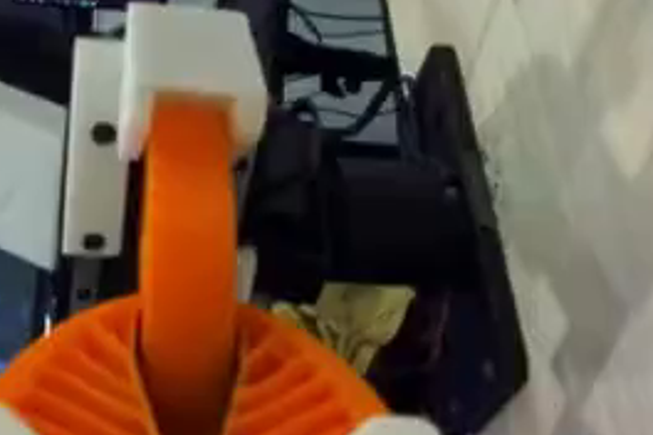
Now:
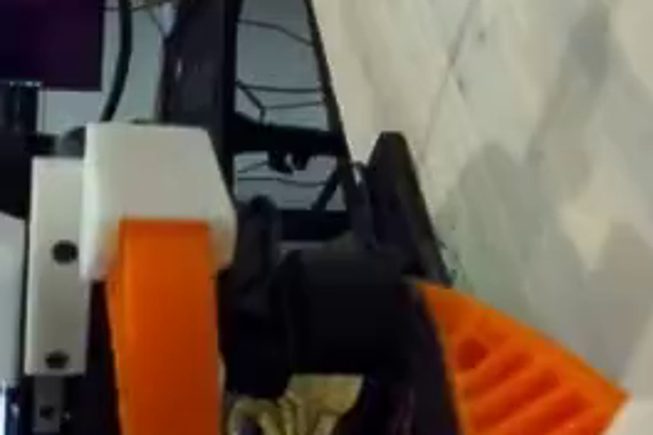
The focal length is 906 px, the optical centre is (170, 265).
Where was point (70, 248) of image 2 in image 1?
[108, 129]
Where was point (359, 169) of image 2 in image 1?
[408, 83]
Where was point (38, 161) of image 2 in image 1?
[80, 42]
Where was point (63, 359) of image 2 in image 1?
[99, 241]
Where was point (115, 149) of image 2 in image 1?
[153, 26]
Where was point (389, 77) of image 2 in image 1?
out of view
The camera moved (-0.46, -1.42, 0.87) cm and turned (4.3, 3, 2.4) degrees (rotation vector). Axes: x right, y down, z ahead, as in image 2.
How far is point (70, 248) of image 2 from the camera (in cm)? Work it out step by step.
Same point in image 1: (108, 129)
Lens distortion: small
With the camera's turn undone = (108, 129) rotated by (-4.3, -3, -2.4) degrees = (57, 201)
Parallax in y = 201 - 248 = -47 px
Pixels from centre = 201 - 265 = -64 px
Depth = (focal length * move down - pixels from centre * move ahead) / parallax = (906 * (-1.42) - (-64) * 0.87) / (-47) = (-1286.52 - (-55.68)) / (-47) = -1230.84 / (-47) = 26.2 cm
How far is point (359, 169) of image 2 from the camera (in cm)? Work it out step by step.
Same point in image 1: (408, 83)
Lens distortion: small
With the camera's turn undone = (408, 83) rotated by (-4.3, -3, -2.4) degrees = (349, 146)
Parallax in y = 146 - 169 = -23 px
Pixels from centre = 146 - 265 = -119 px
Depth = (focal length * move down - pixels from centre * move ahead) / parallax = (906 * (-1.42) - (-119) * 0.87) / (-23) = (-1286.52 - (-103.53)) / (-23) = -1182.99 / (-23) = 51.4 cm
